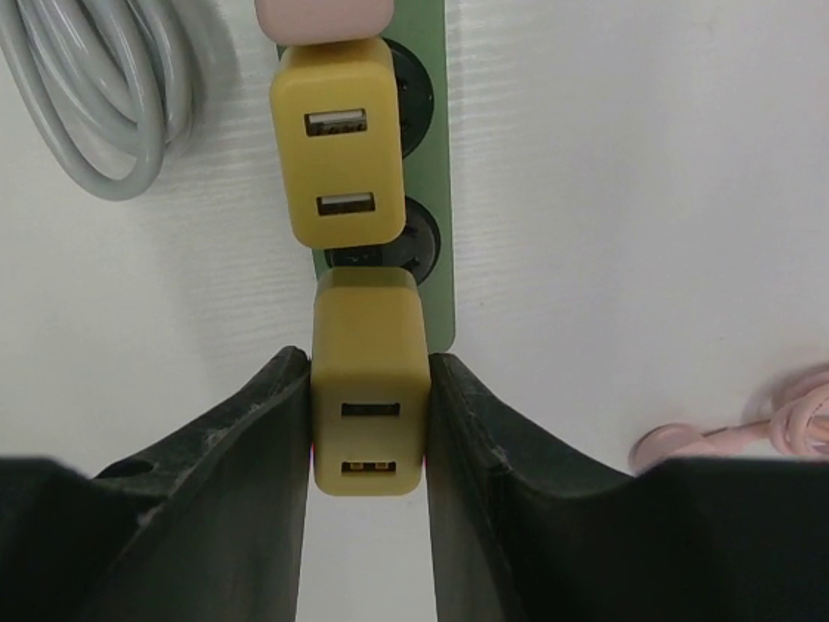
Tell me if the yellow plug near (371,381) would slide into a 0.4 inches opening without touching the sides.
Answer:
No.
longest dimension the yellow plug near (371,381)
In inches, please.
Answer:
2.2
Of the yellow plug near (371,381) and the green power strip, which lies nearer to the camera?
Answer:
yellow plug
